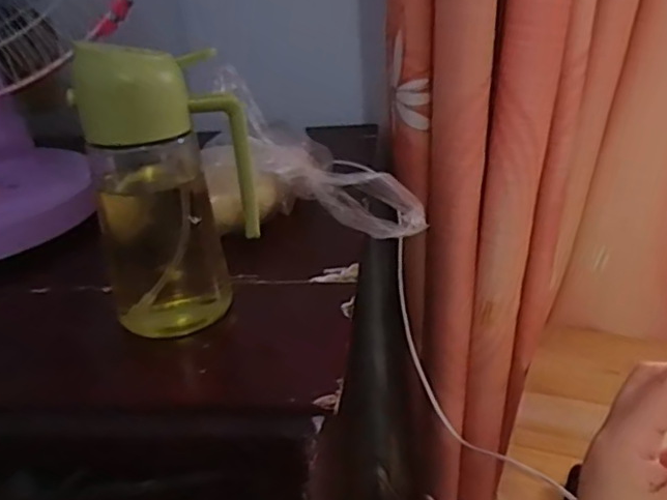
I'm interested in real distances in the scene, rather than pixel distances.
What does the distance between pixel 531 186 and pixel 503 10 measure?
0.187 m

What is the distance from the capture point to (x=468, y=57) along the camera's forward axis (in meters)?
0.627

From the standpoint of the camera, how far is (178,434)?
1.252 feet

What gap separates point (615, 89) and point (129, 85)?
59.0cm

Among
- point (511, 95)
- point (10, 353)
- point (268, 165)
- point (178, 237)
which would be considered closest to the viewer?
point (178, 237)

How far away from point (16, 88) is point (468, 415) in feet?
2.013

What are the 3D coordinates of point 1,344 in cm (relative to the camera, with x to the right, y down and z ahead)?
(-29.1, 8.3, 55.7)

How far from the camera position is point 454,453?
2.678 ft

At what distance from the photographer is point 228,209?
21.32 inches

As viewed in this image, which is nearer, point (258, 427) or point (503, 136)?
point (258, 427)

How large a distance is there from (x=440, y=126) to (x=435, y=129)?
1.0 centimetres

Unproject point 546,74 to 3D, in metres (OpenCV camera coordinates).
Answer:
(0.218, -0.180, 0.639)

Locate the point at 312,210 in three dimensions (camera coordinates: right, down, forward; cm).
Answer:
(-2.0, -3.8, 60.6)

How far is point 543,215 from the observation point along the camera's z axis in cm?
72.7

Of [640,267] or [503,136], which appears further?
[640,267]

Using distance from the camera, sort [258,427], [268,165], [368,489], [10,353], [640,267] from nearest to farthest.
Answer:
[258,427] < [268,165] < [10,353] < [640,267] < [368,489]

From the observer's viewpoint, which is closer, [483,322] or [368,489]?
[483,322]

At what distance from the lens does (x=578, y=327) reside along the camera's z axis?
34.78 inches

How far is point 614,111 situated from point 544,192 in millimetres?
150

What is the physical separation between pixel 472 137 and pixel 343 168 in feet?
0.453

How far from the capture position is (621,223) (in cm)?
83.5

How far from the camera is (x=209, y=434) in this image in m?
0.382

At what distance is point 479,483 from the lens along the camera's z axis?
31.79 inches
